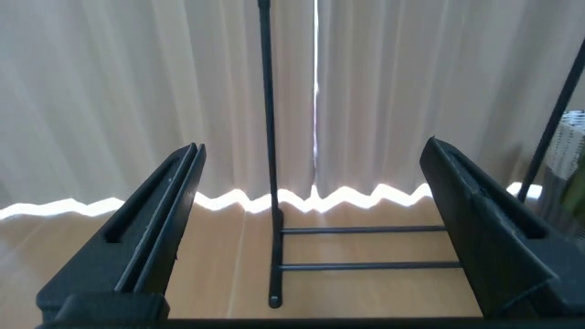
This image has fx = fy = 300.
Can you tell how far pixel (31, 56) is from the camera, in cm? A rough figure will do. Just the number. 91
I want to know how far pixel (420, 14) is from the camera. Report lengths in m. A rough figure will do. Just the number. 0.87
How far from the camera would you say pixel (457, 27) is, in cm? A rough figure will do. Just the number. 89
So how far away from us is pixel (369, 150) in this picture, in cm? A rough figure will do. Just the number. 110
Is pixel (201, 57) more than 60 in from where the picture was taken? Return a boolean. false
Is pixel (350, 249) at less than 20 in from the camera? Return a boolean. false
